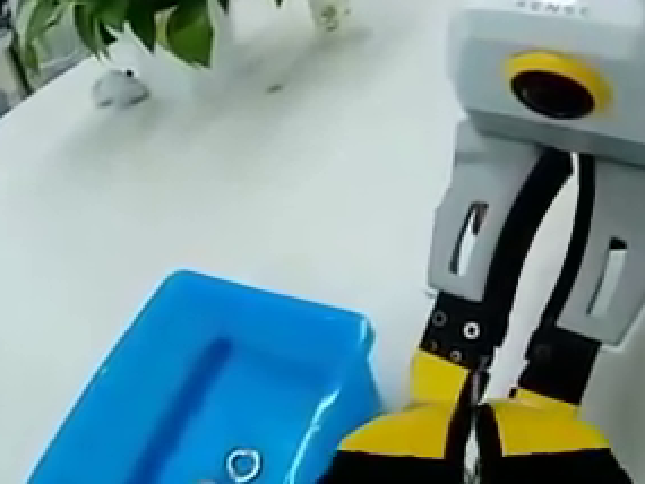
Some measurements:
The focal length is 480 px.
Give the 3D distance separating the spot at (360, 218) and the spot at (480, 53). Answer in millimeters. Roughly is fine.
237
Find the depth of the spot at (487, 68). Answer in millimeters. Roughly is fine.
116
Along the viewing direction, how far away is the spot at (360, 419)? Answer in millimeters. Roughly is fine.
212
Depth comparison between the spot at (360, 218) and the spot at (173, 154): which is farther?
spot at (173, 154)
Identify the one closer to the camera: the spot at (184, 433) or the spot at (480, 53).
spot at (480, 53)
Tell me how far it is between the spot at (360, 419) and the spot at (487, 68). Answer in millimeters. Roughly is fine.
163
